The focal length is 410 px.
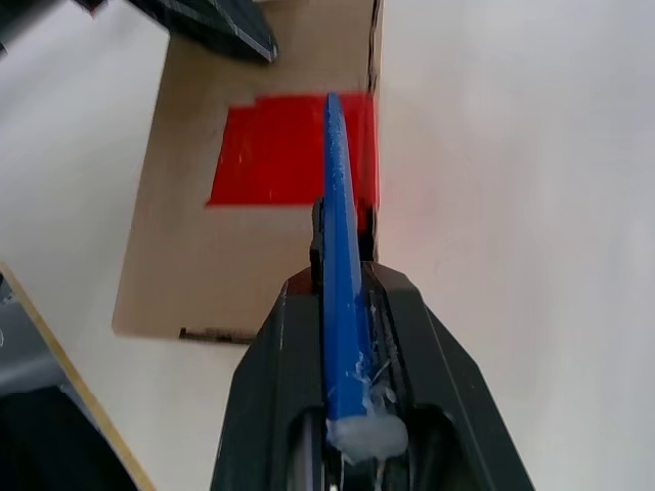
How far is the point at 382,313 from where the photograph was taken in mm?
69

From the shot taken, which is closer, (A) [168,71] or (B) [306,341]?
(B) [306,341]

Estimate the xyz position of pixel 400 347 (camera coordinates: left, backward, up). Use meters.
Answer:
(-0.012, -0.063, -0.016)

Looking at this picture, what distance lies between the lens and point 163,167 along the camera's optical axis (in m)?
0.145

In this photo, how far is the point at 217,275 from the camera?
128mm

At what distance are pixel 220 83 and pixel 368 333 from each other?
11.9cm

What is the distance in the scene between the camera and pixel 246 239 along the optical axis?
0.425ft

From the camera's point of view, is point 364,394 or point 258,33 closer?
point 364,394

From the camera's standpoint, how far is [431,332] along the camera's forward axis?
67 millimetres

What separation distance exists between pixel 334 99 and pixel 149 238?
78mm

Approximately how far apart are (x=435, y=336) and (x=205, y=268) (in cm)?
8.5

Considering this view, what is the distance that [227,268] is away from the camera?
0.419ft

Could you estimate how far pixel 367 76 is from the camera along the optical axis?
0.447ft

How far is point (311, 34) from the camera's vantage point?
0.145 m

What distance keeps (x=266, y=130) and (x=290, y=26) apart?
42mm

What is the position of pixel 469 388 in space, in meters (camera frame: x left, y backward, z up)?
(-0.022, -0.060, -0.022)

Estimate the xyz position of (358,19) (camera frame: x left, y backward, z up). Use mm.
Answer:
(-13, -143, 80)

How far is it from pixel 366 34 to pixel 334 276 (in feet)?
0.355

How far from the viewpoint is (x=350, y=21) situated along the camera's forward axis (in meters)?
0.143

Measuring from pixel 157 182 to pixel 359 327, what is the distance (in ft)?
0.358

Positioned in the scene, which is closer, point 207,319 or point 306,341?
point 306,341
